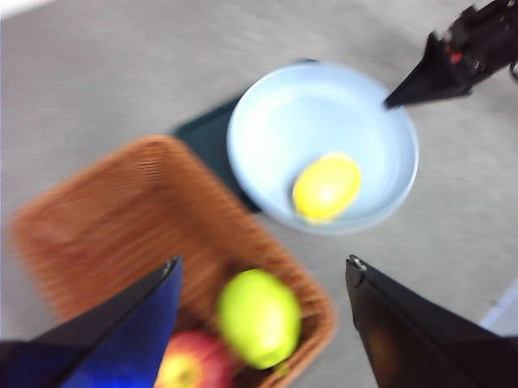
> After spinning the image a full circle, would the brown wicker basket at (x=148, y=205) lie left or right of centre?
left
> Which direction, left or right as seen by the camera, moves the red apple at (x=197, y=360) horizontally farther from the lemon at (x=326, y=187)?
left
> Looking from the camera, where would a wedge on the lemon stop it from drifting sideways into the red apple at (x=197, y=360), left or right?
left
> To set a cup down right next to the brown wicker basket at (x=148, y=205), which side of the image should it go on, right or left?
left
